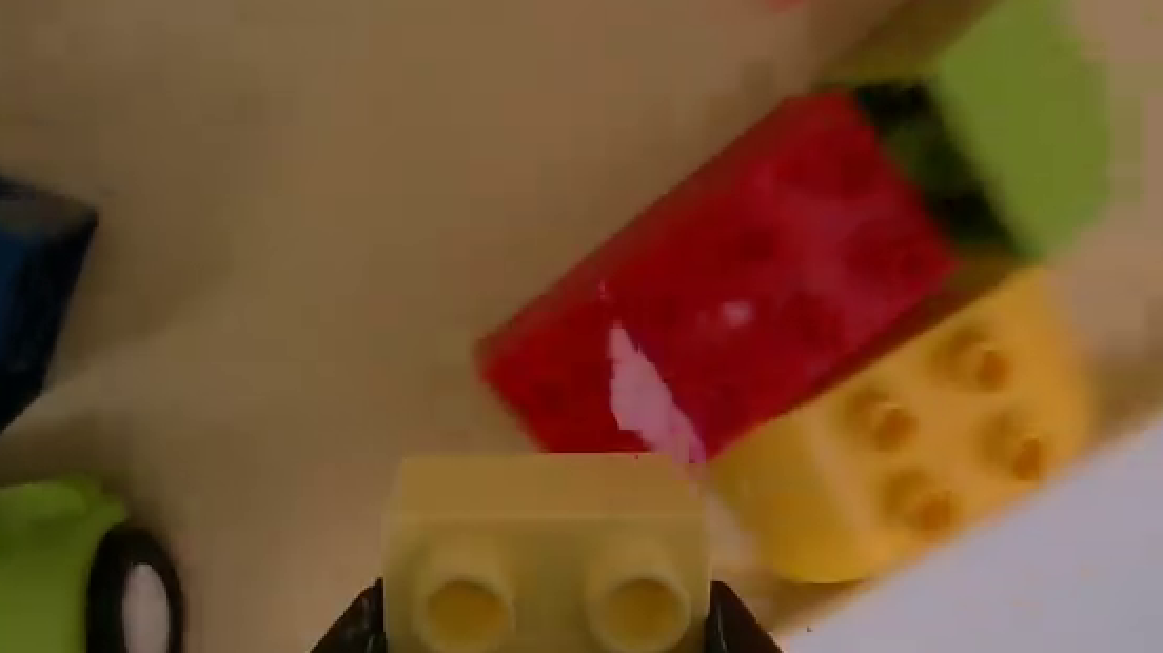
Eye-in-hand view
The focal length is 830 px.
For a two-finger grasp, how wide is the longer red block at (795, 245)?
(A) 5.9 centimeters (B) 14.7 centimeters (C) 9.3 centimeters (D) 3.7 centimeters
D
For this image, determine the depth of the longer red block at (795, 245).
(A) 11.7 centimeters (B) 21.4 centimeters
A
